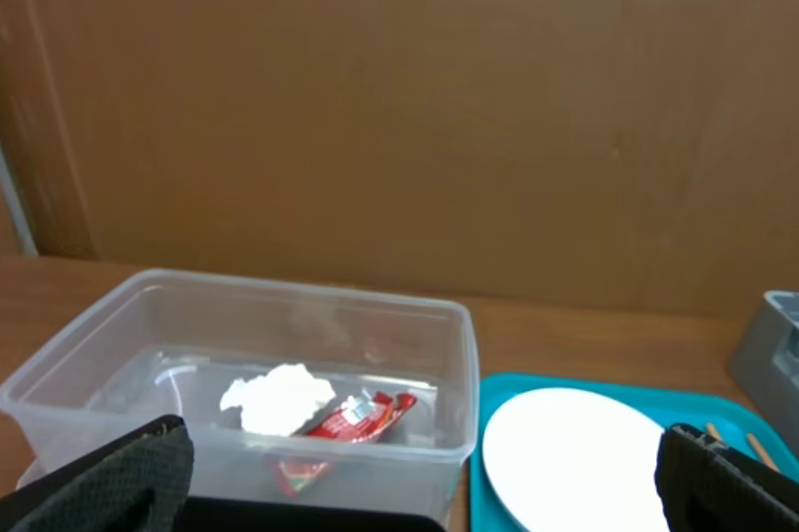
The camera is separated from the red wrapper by 444 millimeters.
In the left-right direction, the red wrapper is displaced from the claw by 58 millimeters left.
